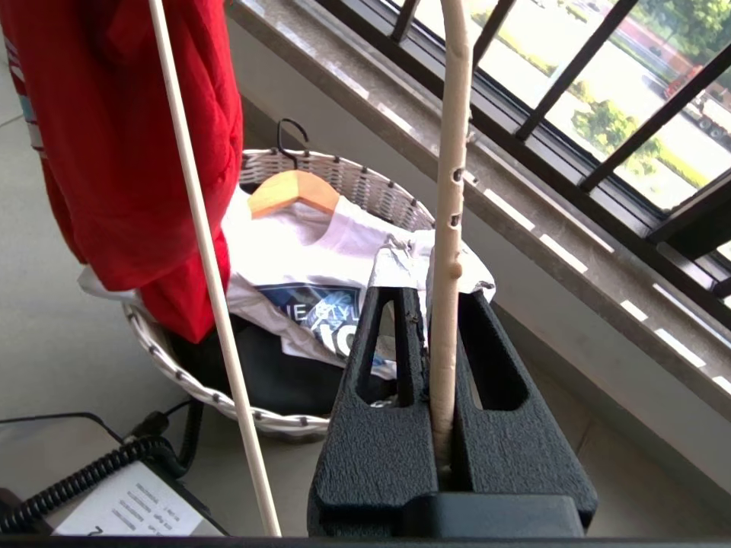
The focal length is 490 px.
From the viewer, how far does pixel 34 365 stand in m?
0.754

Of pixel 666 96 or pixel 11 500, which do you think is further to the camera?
pixel 666 96

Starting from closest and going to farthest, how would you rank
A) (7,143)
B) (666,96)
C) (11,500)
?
1. (11,500)
2. (666,96)
3. (7,143)

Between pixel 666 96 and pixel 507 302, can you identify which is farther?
pixel 507 302

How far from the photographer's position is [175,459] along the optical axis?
1.938 feet

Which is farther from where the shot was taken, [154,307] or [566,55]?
[566,55]

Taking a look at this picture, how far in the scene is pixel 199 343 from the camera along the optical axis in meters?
0.543

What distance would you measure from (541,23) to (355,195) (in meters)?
0.355

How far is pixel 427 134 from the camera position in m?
0.805

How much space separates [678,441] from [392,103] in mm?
795

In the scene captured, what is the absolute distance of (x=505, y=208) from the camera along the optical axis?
2.558 feet

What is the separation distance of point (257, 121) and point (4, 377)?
0.627 meters

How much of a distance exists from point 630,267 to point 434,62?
465mm

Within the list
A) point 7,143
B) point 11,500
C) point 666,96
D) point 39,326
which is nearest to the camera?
point 11,500

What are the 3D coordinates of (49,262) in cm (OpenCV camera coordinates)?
(-52.1, -1.8, 82.7)

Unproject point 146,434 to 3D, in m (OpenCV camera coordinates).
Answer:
(-0.234, 0.173, 0.533)

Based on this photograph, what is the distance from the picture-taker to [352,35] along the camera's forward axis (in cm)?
86.7

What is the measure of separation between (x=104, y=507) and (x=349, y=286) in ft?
1.079

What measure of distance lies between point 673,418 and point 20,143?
1276 millimetres

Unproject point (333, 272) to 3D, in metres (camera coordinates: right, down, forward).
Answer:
(-0.035, -0.002, 0.563)

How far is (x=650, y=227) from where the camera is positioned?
0.778 metres

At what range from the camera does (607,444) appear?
3.118ft

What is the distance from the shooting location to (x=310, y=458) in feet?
2.615
